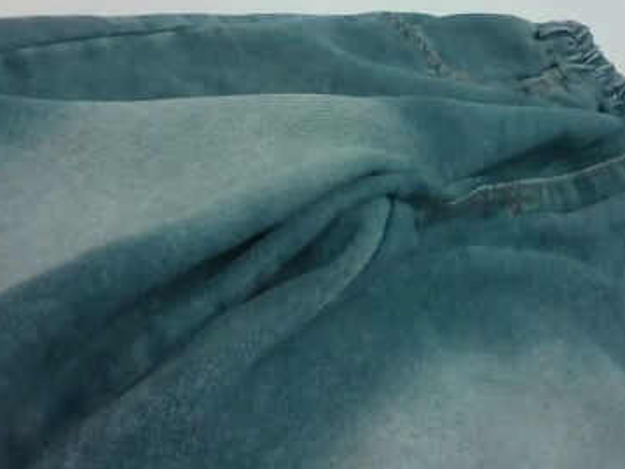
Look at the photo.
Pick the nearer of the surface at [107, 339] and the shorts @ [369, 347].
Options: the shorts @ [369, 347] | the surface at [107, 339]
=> the surface at [107, 339]
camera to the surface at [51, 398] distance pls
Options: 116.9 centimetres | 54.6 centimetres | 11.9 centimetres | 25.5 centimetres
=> 25.5 centimetres
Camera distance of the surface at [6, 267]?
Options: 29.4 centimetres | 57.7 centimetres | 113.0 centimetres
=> 29.4 centimetres
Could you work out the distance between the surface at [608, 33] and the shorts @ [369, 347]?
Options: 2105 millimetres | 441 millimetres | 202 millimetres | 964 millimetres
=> 441 millimetres
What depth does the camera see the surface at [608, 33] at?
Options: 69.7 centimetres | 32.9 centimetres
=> 69.7 centimetres
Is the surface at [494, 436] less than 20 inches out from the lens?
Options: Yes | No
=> Yes
